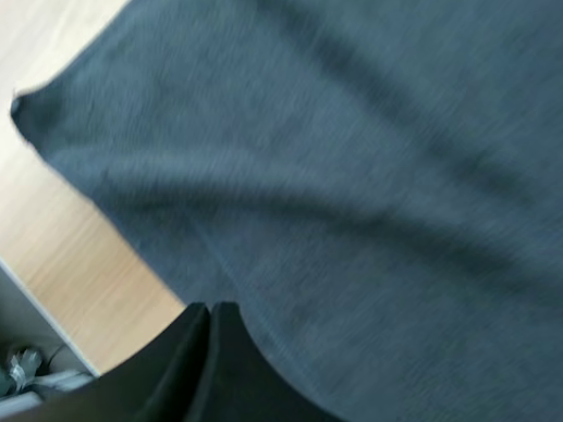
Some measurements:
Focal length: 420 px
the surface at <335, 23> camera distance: 29.5 cm
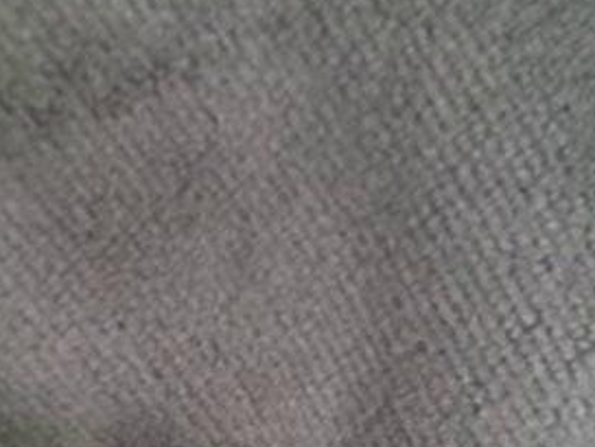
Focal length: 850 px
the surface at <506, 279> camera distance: 11.6 cm
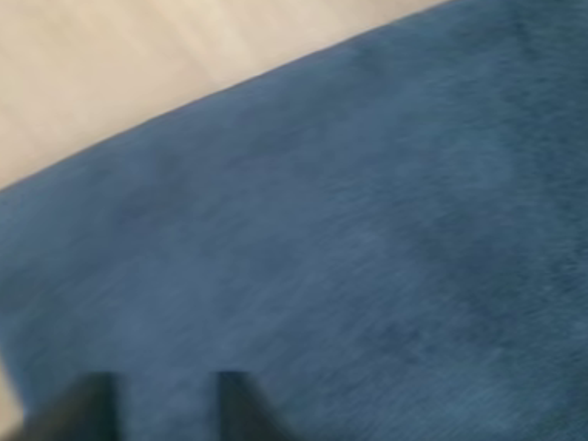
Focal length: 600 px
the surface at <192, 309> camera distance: 21.5 cm
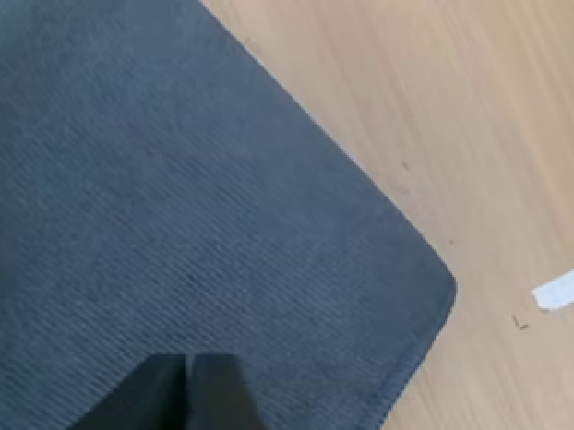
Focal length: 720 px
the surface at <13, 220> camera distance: 19.6 cm
